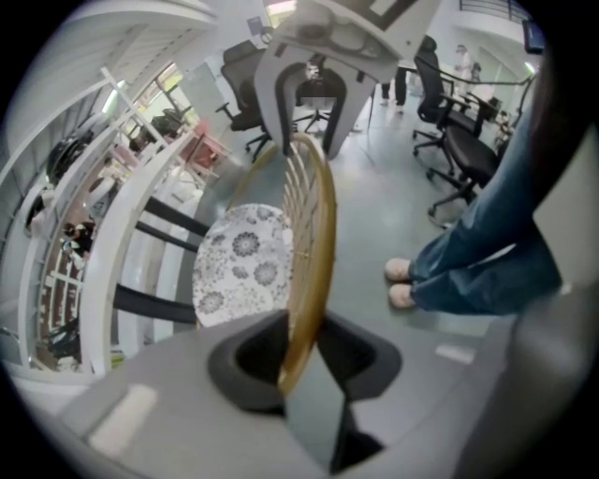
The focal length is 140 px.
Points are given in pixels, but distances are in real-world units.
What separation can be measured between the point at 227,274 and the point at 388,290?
0.852 metres

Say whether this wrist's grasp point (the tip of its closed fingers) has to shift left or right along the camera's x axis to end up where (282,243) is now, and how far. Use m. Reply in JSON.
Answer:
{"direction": "left", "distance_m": 0.052}

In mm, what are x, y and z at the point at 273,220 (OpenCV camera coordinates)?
(-66, -50, 351)

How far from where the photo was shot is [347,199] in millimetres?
1030

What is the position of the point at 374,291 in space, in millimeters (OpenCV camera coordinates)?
(448, 308, 762)

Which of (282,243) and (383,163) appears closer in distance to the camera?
(282,243)

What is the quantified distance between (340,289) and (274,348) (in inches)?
32.52

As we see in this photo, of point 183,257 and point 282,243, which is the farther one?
point 183,257

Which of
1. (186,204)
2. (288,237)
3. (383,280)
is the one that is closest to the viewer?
(288,237)

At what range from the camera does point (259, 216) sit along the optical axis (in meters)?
0.363

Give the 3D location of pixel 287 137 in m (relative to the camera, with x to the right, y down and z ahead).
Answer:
(-0.012, -0.102, 0.121)

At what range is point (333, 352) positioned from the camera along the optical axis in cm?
7.0

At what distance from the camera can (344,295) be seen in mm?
798

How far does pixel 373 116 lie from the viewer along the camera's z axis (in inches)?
52.49

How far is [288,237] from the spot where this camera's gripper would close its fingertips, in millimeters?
223

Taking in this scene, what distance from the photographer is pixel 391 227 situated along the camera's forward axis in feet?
2.880

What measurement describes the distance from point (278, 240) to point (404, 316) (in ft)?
2.808

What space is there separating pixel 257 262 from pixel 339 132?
345mm

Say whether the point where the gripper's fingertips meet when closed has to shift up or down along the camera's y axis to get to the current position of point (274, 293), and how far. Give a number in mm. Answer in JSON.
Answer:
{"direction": "down", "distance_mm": 76}

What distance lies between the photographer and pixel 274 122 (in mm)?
110

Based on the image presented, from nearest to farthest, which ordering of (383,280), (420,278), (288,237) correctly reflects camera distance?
(288,237)
(420,278)
(383,280)

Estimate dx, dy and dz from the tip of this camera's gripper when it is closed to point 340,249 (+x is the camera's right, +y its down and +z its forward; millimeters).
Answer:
(259, 8, 805)

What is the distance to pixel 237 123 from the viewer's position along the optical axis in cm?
108.0

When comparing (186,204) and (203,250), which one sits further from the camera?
(186,204)

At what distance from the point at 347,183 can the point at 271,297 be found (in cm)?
106.6

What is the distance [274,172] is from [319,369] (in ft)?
5.212

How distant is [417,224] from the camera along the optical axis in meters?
0.835
